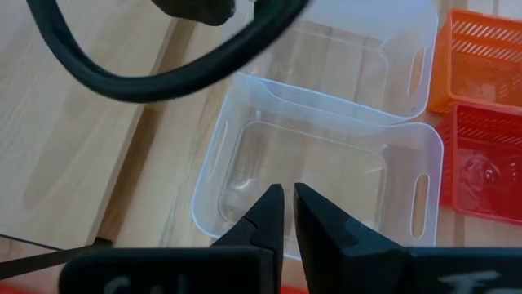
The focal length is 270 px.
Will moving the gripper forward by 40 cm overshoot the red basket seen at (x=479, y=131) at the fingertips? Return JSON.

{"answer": true}

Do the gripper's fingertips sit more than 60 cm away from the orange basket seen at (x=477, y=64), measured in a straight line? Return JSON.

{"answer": false}

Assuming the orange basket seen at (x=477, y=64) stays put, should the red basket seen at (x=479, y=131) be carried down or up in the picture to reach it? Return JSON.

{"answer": "up"}

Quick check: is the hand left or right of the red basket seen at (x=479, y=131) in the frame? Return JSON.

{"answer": "left"}

